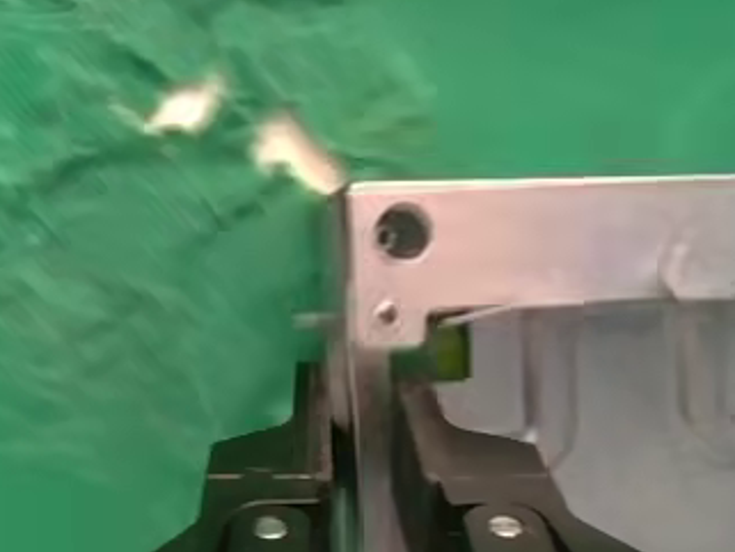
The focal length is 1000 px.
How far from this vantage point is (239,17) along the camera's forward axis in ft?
0.608

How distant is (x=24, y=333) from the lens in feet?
0.566

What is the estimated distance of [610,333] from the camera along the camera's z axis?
162 mm

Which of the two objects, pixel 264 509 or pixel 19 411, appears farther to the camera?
pixel 19 411

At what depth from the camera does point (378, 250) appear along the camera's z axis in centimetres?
14.5

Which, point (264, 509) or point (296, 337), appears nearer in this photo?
point (264, 509)

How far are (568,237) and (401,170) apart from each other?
4.7 cm

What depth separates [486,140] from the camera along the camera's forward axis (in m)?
0.194

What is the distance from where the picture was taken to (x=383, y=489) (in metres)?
0.143

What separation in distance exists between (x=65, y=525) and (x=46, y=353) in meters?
0.031

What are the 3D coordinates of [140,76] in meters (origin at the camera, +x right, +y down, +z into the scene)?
(-0.041, -0.035, 0.180)

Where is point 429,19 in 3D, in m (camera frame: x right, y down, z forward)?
(0.011, -0.047, 0.193)

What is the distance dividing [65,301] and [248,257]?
33 mm

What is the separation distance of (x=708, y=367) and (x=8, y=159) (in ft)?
0.404

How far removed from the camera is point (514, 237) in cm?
14.9

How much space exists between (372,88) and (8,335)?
0.080 m

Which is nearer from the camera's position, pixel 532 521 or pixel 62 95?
pixel 532 521

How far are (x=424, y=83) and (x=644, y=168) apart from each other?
47mm

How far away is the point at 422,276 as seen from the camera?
14.6cm

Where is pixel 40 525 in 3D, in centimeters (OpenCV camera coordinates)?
(-5.8, 4.4, 17.1)

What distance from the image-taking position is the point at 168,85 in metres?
0.181
